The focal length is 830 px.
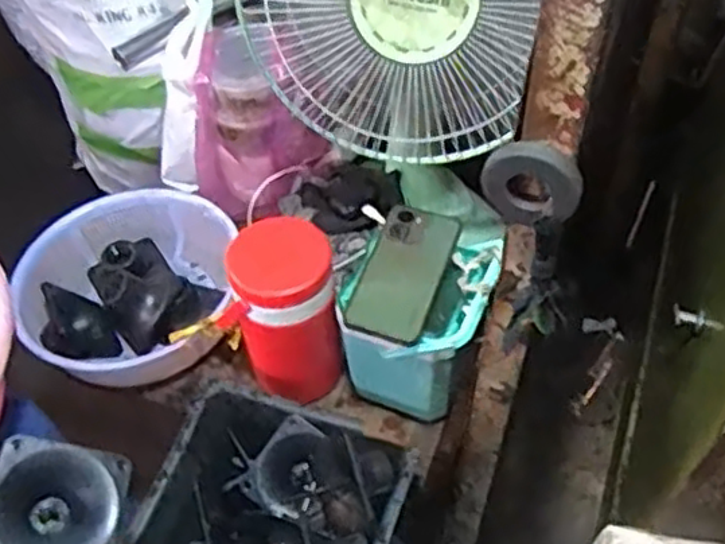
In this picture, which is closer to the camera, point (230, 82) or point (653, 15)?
point (230, 82)

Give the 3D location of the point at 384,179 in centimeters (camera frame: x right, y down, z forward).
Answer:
(2.7, -11.5, 103.2)

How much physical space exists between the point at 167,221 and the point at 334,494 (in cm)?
44.6

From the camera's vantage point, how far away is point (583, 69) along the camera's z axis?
0.51 m

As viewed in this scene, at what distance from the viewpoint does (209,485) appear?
886 mm

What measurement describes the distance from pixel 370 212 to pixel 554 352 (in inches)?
27.76

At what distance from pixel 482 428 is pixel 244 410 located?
0.824 feet

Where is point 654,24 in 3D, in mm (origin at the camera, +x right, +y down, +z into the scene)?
(405, -342, 1140)

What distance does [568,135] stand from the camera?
0.55 meters

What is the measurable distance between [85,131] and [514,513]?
997mm

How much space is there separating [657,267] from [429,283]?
0.78 metres

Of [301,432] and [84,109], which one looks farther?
[84,109]

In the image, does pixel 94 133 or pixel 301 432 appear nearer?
pixel 301 432

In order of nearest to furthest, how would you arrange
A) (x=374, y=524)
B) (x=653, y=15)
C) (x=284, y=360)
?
(x=374, y=524) → (x=284, y=360) → (x=653, y=15)

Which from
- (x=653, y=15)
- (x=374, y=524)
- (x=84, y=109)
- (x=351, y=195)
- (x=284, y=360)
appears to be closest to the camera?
(x=374, y=524)

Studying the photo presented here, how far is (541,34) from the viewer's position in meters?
0.50

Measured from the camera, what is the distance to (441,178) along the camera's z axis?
1037mm

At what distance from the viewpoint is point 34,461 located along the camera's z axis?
62.3 cm

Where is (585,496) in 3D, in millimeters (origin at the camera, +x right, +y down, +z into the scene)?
(356, 357, 1315)

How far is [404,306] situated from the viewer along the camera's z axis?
31.35 inches

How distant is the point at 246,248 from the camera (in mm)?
847

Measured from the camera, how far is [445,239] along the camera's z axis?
84.3cm

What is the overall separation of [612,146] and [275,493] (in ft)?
2.46
